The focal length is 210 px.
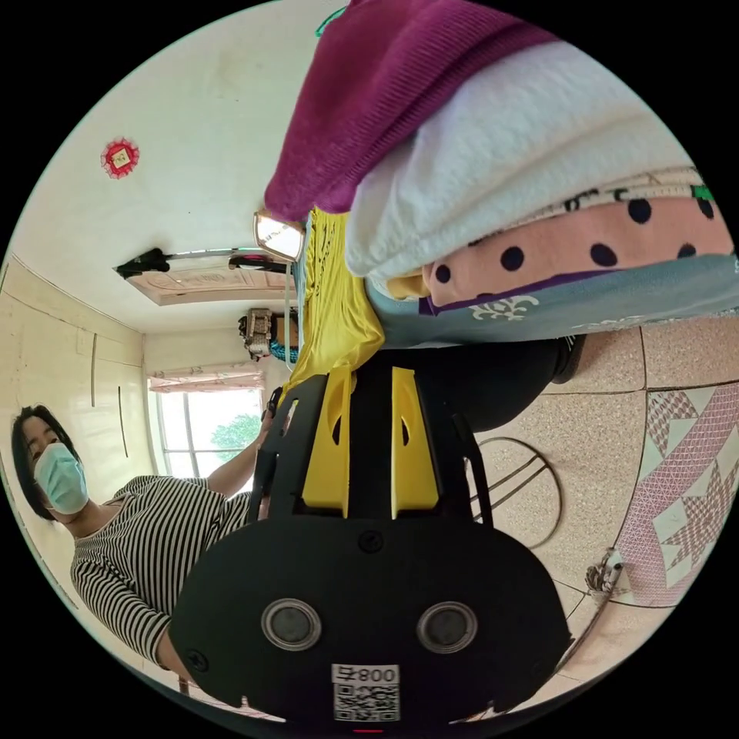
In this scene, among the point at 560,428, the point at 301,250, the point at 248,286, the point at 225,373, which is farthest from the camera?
the point at 225,373

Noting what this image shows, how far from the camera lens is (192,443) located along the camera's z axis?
10.070ft

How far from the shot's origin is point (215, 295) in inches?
84.79

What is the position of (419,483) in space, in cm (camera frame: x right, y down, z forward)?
(1.6, 3.5, 6.4)

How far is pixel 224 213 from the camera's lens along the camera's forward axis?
38.23 inches

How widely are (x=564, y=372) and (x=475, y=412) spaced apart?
34.6 cm

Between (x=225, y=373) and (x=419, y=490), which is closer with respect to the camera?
(x=419, y=490)

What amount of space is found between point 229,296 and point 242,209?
155.8 cm

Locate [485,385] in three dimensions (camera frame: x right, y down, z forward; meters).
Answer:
(0.167, 0.011, 0.293)

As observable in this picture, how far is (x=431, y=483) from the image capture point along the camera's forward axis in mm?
64

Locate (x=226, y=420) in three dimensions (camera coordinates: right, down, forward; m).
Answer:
(-2.620, 0.773, 3.322)

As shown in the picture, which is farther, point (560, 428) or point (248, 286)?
point (248, 286)

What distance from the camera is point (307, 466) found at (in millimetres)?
68

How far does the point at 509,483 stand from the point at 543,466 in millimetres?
167

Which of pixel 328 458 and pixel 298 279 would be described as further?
pixel 298 279

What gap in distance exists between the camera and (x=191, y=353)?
2.925 metres

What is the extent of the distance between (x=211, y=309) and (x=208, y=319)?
16.16 inches

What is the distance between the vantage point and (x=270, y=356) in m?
3.426

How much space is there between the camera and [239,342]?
3236 mm

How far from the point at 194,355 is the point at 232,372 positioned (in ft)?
2.696

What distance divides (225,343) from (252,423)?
4.865 ft

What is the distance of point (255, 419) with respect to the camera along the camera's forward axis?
349.2cm

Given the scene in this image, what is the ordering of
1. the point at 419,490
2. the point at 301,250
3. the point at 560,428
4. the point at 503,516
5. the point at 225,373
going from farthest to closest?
the point at 225,373 > the point at 301,250 > the point at 503,516 > the point at 560,428 > the point at 419,490
